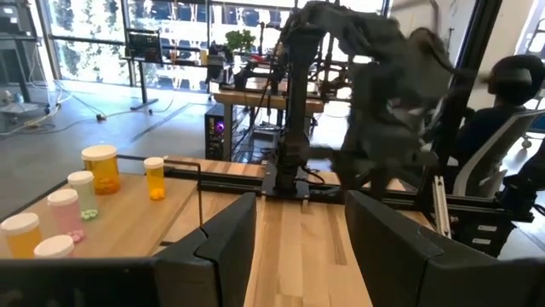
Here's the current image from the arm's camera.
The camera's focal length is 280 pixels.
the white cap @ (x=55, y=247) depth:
23 centimeters
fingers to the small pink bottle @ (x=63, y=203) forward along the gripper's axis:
17 centimeters
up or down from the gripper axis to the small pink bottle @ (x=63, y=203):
down
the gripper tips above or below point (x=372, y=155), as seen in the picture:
below
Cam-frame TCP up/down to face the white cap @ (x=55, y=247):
down
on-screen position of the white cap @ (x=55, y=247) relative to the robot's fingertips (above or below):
below
